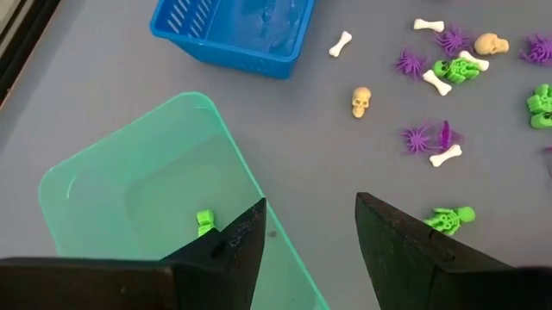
**If the right half of the photo were blacked out, could you still see the green skeleton at x=459, y=70?**
no

**Is the green skeleton at x=459, y=70 most distant from the right or left edge of the photo?**
left

